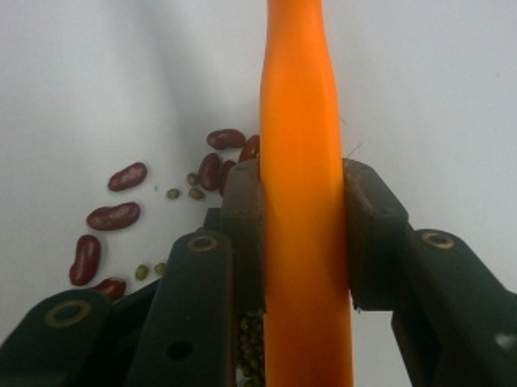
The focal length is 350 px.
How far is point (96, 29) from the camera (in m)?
0.141
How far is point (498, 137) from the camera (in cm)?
20.9
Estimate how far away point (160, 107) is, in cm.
14.4
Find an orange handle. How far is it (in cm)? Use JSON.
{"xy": [307, 331], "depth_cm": 7.8}
